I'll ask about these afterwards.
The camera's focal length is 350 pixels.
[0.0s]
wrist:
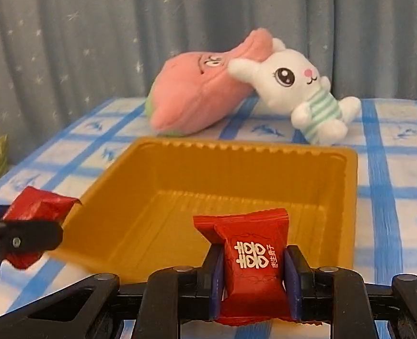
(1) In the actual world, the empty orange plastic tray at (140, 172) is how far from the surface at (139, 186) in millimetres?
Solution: Looks like 18 millimeters.
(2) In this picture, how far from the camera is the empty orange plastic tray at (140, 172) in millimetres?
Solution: The empty orange plastic tray at (140, 172) sits about 441 millimeters away.
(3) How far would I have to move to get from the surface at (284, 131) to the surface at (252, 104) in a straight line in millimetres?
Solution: 143 millimeters
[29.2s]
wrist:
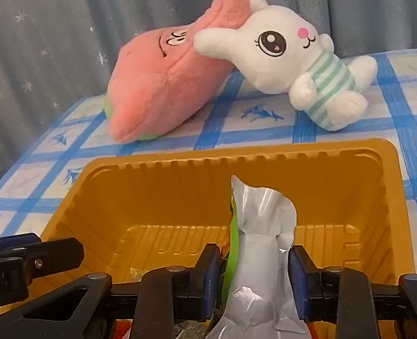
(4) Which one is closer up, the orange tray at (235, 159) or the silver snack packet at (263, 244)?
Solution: The silver snack packet is closest.
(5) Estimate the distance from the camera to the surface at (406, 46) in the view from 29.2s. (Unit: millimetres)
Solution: Roughly 498 millimeters.
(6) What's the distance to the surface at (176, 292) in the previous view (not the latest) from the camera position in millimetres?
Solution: 84 millimeters.
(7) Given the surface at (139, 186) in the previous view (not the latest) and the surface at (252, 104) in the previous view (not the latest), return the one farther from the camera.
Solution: The surface at (252, 104) in the previous view (not the latest) is the more distant one.
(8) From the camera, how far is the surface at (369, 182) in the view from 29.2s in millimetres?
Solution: The depth is 237 millimeters.
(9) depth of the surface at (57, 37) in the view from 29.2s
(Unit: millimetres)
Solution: I'd say 692 millimeters.
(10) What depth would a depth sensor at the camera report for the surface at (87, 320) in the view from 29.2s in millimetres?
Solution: 69 millimeters, roughly.
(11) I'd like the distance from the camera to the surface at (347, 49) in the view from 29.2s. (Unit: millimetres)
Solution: It's about 564 millimeters away.
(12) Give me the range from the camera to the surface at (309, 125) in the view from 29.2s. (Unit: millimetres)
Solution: Approximately 404 millimeters.
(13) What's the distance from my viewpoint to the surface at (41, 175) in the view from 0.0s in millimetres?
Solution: 555 millimeters from the camera.
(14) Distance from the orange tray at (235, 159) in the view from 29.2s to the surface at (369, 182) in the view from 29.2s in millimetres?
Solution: The distance is about 101 millimeters.
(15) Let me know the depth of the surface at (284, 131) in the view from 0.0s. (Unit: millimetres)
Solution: Close to 575 millimeters.
